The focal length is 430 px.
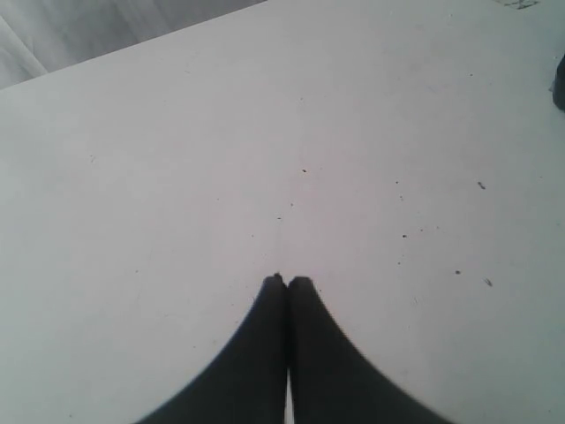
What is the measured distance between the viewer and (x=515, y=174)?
0.323m

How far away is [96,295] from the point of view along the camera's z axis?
35.0 cm

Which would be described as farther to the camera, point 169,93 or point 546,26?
point 169,93

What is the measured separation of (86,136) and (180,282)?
31.4 cm

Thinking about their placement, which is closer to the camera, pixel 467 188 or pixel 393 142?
pixel 467 188

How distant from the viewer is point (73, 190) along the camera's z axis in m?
0.476

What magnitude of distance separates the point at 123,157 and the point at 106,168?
0.070 feet

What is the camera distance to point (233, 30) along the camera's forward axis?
0.648 m

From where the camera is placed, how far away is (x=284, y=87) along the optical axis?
50.3 cm

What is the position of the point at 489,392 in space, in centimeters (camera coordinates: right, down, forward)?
(10.5, 10.0, 22.0)

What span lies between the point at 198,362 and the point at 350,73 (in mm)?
345

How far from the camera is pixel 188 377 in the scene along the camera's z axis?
25.7cm

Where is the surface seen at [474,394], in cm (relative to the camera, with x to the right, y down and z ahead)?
(9.8, 10.2, 22.1)

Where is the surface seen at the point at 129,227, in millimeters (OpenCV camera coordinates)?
(-139, 32, 401)

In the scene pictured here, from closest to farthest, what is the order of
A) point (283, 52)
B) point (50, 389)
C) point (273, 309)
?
point (273, 309) → point (50, 389) → point (283, 52)

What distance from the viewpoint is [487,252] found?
0.918ft

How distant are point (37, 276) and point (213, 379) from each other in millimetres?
379

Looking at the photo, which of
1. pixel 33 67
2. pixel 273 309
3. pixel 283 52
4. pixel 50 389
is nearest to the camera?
pixel 273 309

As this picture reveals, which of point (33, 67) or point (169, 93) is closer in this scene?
point (169, 93)

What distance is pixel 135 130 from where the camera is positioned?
1.744 feet

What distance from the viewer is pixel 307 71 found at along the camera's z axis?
513mm

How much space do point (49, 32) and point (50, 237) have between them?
57.4 cm

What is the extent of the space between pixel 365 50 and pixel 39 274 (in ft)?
1.354
